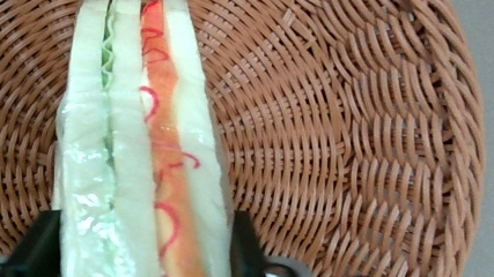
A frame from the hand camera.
1. Up or down, in the image from the gripper's camera, to point the fingers at the sandwich located at (141, 185)? Tell me briefly.
Up, in its own frame.
2. With respect to the gripper, is the basket located at (352, 35) located on the left or on the right? Tell me briefly.
Looks like right.
3. How far does the sandwich located at (141, 185) lie from the point of view of this shot? (Unit: centimetres) Tell me briefly.
13.5 centimeters, roughly.
4. Along the approach direction, how far is the basket located at (352, 35) past the fingertips? (Unit: centimetres) Tell me briefly.
Still 5.6 centimeters.
5. Looking through the wrist camera, do I go up or down to face the basket located at (352, 35) head-on? Answer in a sentence.
I'd say up.
